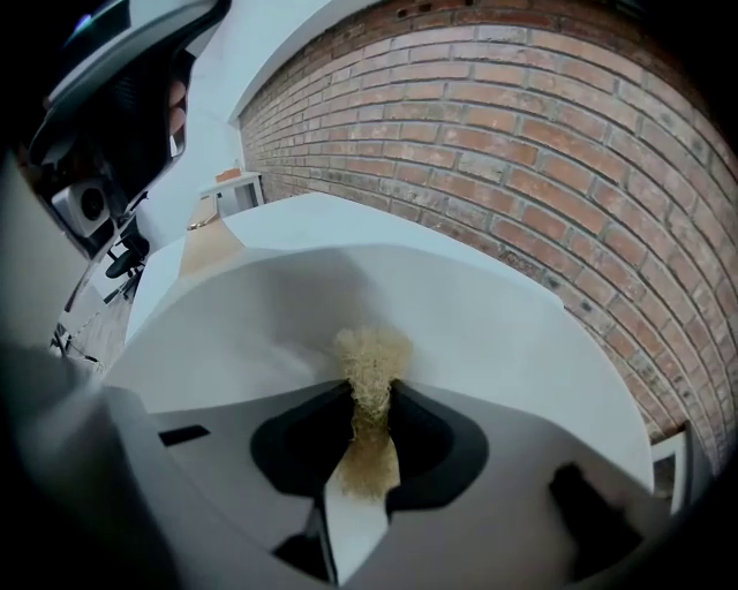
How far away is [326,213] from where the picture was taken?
0.432 meters

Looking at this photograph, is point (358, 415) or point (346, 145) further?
point (346, 145)

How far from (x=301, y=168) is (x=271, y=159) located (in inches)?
22.03

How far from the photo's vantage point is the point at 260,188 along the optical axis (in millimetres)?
1462

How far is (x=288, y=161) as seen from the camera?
89.5 cm

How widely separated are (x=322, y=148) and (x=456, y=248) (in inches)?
30.40

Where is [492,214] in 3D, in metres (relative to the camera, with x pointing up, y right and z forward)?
(0.196, 0.299, 0.356)

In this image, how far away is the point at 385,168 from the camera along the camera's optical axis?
19.76 inches

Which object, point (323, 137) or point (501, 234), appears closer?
point (501, 234)

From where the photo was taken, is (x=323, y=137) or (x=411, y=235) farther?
(x=323, y=137)

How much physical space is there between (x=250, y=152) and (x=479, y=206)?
225.7 centimetres

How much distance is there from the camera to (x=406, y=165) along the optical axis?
1.471 feet

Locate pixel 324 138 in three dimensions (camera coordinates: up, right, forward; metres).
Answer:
(0.695, -0.209, 0.610)

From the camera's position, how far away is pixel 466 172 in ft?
1.145

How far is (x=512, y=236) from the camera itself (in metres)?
0.345

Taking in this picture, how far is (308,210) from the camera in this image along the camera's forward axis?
1.477 ft

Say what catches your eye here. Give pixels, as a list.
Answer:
- pan (486,345)
